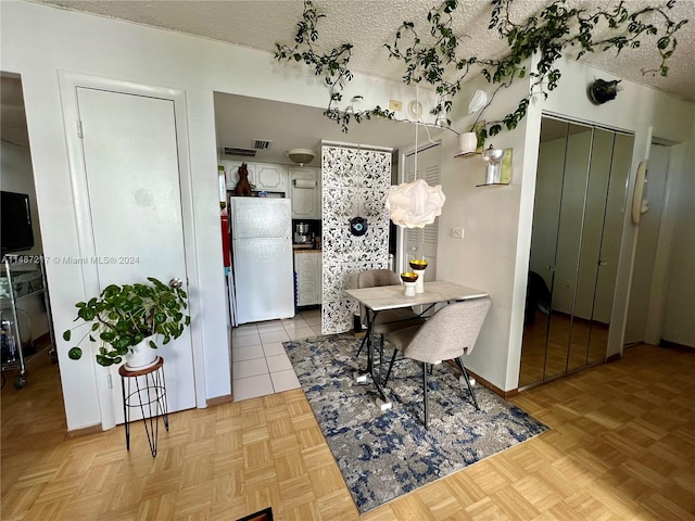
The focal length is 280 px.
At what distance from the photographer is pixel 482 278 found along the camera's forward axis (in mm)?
2215

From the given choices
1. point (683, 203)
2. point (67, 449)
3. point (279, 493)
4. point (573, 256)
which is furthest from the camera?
point (683, 203)

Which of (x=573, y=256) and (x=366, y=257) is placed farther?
(x=366, y=257)

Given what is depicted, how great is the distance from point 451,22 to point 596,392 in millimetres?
2848

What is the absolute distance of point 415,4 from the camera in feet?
4.92

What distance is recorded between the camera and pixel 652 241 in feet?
9.34

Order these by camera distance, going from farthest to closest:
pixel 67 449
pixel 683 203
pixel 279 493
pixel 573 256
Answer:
1. pixel 683 203
2. pixel 573 256
3. pixel 67 449
4. pixel 279 493

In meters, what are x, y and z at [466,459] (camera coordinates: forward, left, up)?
(1.55, -0.67, -1.12)

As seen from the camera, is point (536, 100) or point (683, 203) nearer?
point (536, 100)

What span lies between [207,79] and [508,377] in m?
2.95

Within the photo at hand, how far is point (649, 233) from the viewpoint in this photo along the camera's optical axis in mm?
2812

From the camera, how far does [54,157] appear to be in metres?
1.54

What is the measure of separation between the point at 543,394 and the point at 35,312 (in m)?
4.75

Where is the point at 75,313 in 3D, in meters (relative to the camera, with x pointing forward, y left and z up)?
(1.65, 1.63, -0.32)

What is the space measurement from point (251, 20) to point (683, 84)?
11.4 ft

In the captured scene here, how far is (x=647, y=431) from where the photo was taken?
175 cm

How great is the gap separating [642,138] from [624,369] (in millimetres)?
2069

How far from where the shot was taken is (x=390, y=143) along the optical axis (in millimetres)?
3121

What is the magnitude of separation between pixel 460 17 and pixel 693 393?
10.6 feet

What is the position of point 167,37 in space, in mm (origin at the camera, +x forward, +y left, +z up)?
(1681, 1096, 1361)

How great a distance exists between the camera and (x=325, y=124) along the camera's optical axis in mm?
2441

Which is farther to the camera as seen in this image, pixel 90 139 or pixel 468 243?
pixel 468 243

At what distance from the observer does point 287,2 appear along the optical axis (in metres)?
1.48
